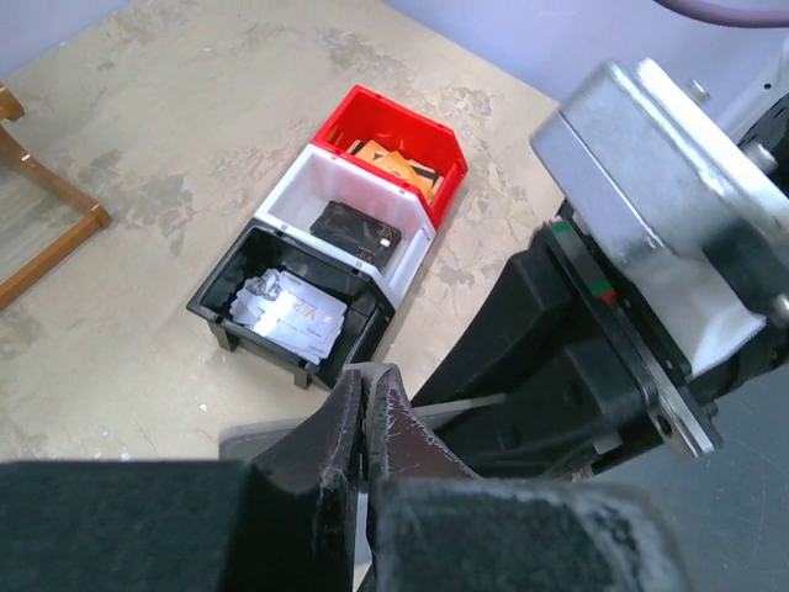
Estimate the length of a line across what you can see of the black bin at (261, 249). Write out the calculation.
True size ≈ 18.0 cm
Edge pixels: (214, 270), (374, 350)
Apparent size = √((374 - 214)² + (350 - 270)²) = 179 px
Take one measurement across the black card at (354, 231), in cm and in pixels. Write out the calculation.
True size ≈ 10.1 cm
Edge pixels: (320, 213), (392, 251)
Apparent size = √((392 - 320)² + (251 - 213)²) = 81 px
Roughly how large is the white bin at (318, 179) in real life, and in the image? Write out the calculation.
True size ≈ 18.3 cm
Edge pixels: (285, 174), (420, 262)
Apparent size = √((420 - 285)² + (262 - 174)²) = 161 px
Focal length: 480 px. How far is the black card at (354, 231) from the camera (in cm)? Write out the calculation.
Distance from the camera = focal length × true size / apparent size = 480 × 10.1 / 81 = 59.9 cm
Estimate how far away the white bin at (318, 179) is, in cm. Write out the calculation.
Distance from the camera = focal length × true size / apparent size = 480 × 18.3 / 161 = 54.6 cm
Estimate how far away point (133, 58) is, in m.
0.661
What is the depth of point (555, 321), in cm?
14.5
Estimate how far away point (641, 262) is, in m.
0.096
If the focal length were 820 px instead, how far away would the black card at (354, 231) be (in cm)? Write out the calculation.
Distance from the camera = focal length × true size / apparent size = 820 × 10.1 / 81 = 102.2 cm
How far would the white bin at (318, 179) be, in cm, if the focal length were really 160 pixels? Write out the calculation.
Distance from the camera = focal length × true size / apparent size = 160 × 18.3 / 161 = 18.2 cm
